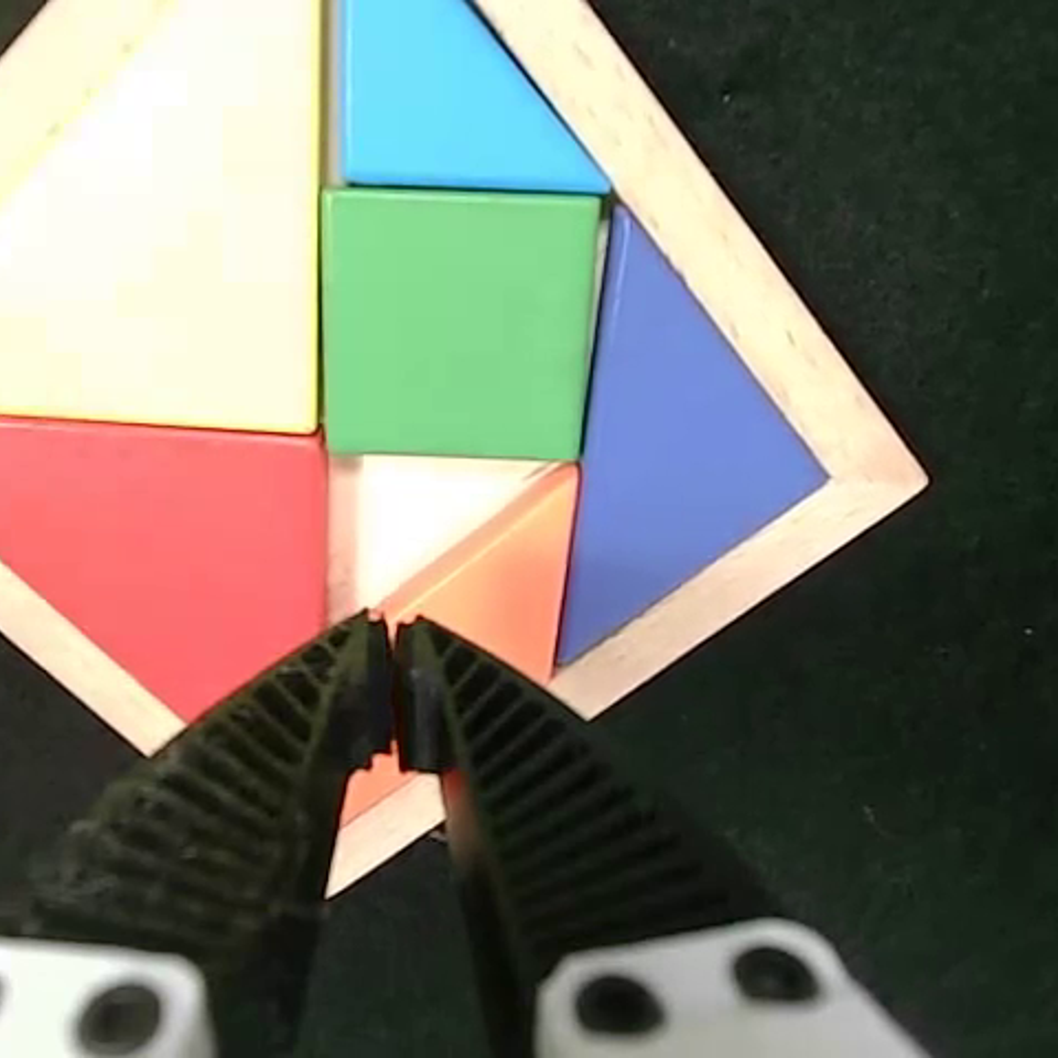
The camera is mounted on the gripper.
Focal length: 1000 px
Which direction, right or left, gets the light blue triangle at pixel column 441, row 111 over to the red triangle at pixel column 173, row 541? left
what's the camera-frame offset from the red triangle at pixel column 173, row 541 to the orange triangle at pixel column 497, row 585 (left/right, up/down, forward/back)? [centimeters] 4.8 centimetres right / 0.6 centimetres down / 0.2 centimetres back
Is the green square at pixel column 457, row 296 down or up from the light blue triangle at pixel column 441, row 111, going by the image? down
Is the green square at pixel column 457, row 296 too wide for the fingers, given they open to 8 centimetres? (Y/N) N
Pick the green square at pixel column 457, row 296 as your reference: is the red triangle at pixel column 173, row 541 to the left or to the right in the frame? left
